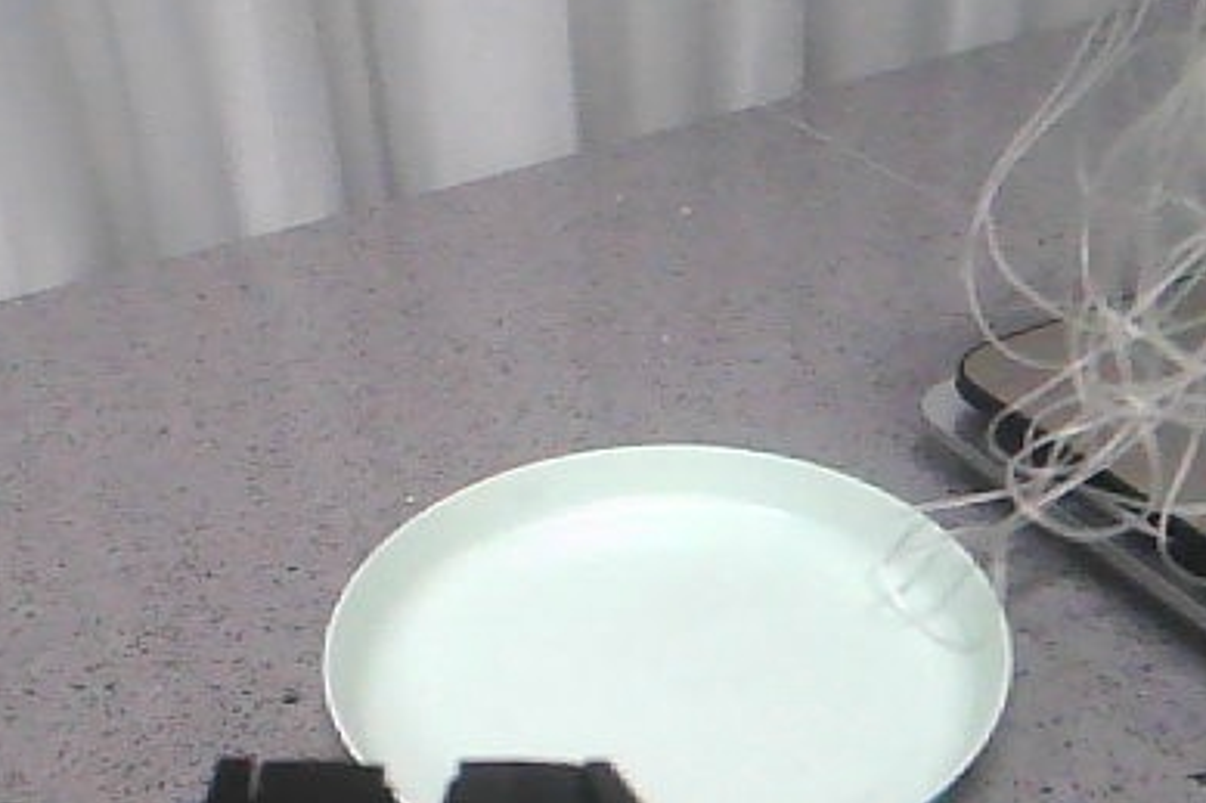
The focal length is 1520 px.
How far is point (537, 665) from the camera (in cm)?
43.8
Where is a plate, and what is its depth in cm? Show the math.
Location: (745, 627)
Edge pixels: (352, 579), (989, 731)
Apparent size = sqrt((989 - 352)**2 + (731 - 579)**2) = 655 px
Real size ~ 18.3 cm
Depth = focal length * real size / apparent size = 1520 * 18.3 / 655 = 42.5 cm
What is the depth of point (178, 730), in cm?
43.8
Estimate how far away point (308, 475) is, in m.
0.55
